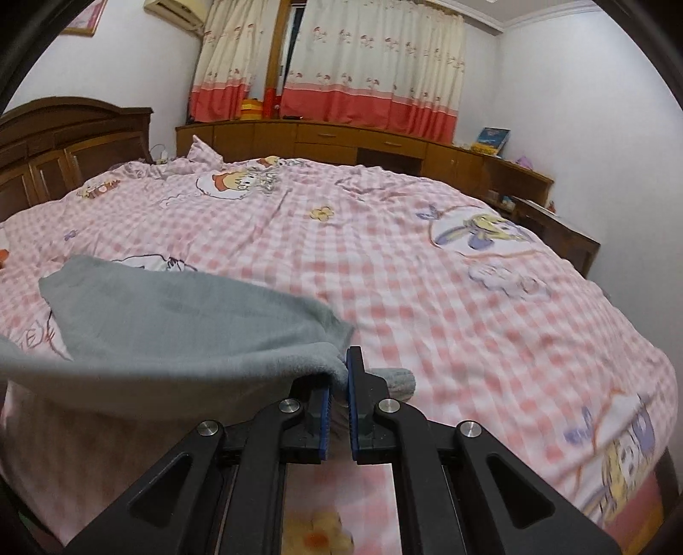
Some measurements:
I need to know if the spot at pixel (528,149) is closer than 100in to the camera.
Yes.
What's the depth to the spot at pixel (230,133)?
~1833mm.
